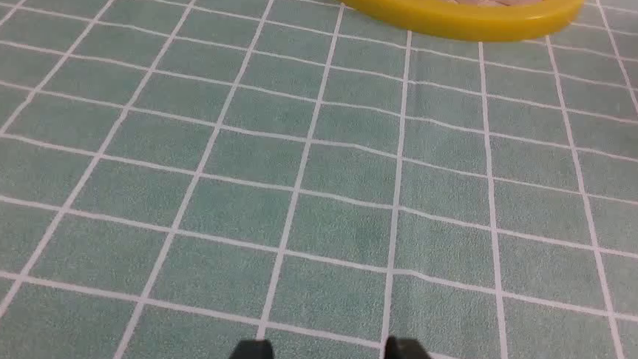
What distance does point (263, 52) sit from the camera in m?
0.419

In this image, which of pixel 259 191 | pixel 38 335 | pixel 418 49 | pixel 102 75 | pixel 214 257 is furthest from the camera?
pixel 418 49

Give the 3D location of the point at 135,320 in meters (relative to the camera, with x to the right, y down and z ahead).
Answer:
(-0.072, 0.055, 0.259)

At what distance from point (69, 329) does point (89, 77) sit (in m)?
0.171

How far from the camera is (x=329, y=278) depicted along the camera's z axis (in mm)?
290

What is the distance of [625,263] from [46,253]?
266mm

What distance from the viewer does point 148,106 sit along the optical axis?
362mm

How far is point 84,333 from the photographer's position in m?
0.252

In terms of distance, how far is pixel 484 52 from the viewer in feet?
1.500

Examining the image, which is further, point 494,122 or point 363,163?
point 494,122

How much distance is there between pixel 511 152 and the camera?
37.7 cm

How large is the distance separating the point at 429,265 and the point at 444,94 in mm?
143

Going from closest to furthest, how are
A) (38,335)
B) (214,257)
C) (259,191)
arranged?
(38,335) < (214,257) < (259,191)

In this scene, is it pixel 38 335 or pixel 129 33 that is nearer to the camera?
pixel 38 335

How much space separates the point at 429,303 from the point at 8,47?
277 mm

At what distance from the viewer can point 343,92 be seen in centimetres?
39.9

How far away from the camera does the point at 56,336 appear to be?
0.818 ft

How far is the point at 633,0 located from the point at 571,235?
304 mm

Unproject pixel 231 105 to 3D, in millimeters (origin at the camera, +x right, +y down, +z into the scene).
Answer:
(-49, -41, 374)

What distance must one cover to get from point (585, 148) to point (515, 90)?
0.197 feet

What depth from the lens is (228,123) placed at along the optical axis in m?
0.361

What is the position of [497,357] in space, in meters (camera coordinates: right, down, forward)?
(0.073, 0.073, 0.271)

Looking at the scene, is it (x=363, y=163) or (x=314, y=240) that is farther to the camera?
(x=363, y=163)
